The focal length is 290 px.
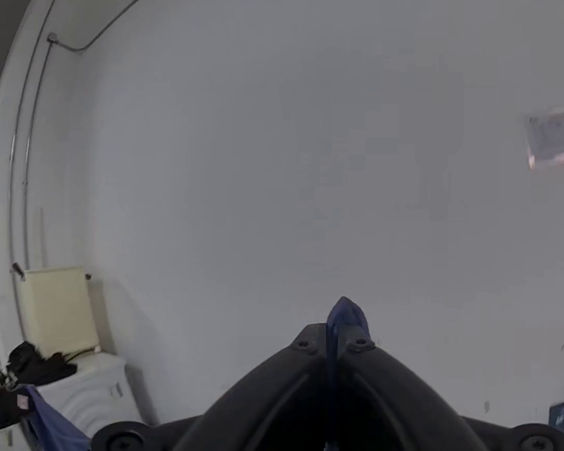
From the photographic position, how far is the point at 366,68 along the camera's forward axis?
84.7 centimetres

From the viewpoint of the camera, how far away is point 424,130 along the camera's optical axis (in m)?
0.768

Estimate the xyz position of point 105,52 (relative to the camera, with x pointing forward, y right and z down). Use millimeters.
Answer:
(1665, -1341, -1194)

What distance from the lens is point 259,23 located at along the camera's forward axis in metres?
1.042

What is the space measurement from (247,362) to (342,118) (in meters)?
0.951

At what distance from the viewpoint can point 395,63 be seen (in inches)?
31.56

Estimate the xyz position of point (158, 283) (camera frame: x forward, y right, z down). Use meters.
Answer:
(1.291, -0.577, 0.269)

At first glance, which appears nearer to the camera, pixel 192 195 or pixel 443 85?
pixel 443 85

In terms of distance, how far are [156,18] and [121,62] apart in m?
0.354

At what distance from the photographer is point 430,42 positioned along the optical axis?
0.744 m

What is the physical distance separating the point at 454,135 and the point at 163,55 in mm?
1437

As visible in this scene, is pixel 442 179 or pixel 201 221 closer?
pixel 442 179

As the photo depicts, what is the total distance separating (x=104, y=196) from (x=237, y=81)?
1.043 m

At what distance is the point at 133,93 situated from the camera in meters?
1.423

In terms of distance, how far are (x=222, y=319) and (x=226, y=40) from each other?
3.837 ft

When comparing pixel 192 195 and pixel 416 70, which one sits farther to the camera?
pixel 192 195

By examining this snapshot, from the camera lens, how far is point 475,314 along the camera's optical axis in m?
0.700

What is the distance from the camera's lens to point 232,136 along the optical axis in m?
1.081

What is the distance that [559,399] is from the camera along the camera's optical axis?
0.538 meters

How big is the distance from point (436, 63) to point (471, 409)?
1128 millimetres

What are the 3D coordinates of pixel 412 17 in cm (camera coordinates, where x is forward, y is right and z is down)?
(76.4, 42.2, -71.6)
